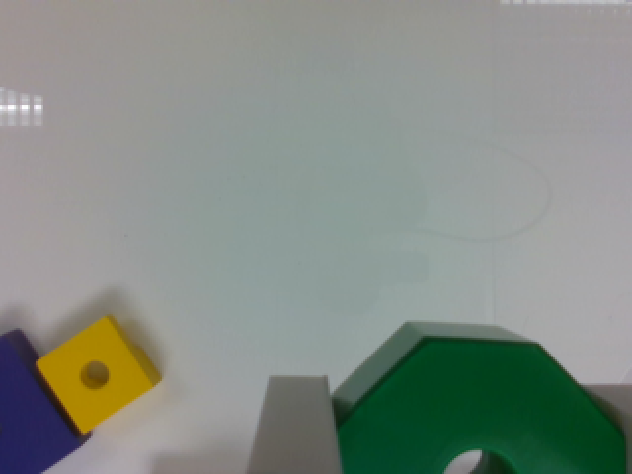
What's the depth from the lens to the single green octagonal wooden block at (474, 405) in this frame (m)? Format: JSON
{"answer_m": 0.108}
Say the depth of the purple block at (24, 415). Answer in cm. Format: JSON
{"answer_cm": 34.9}
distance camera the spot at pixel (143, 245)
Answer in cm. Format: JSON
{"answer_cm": 36.8}
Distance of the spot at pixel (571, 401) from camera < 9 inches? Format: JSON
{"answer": true}
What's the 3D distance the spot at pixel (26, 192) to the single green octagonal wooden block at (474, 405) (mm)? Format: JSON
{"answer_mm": 334}
